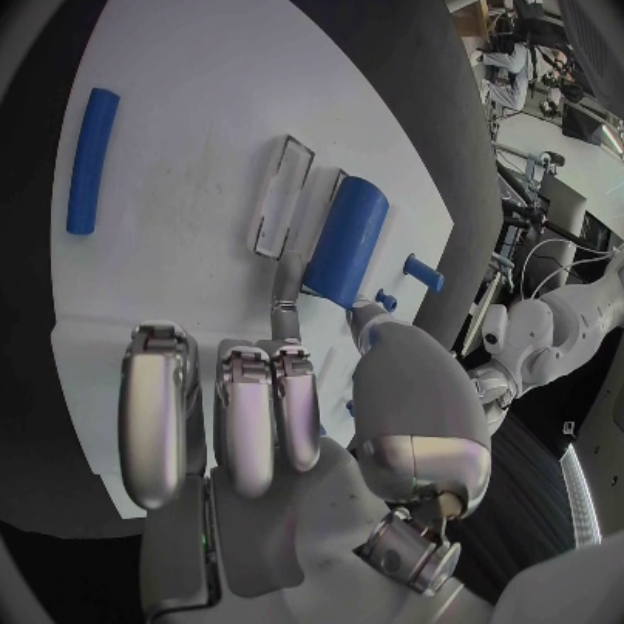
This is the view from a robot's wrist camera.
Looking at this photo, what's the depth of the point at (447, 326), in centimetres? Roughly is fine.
46 centimetres
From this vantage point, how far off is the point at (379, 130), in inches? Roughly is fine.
5 inches
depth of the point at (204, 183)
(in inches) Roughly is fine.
4 inches
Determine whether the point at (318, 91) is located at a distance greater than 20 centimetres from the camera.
no
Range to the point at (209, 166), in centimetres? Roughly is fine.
9 centimetres
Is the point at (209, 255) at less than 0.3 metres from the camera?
yes
